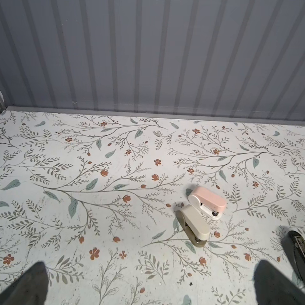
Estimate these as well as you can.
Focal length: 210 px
lateral move to align with the pink mini stapler at column 207, row 200 (cm): right: 10.5
the beige mini stapler at column 194, row 224 left-right offset from the jaws (cm): right: 7.3
fingertip advance needed to reach the beige mini stapler at column 194, row 224 (cm): 19.1
